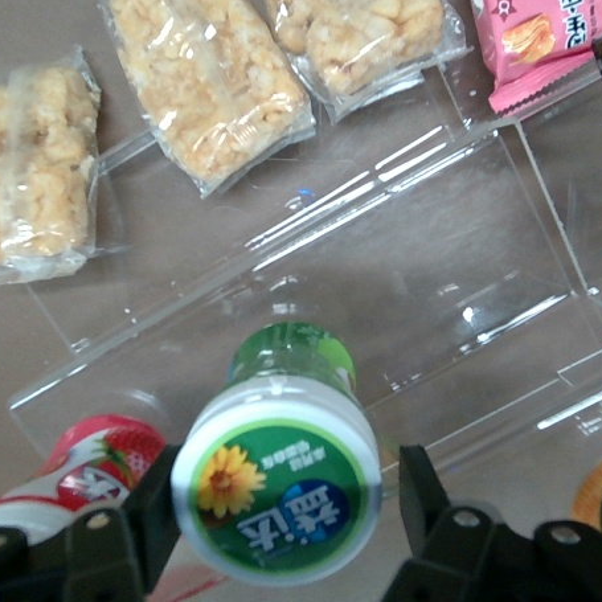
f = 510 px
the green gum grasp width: 0.05 m
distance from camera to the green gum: 0.13 m
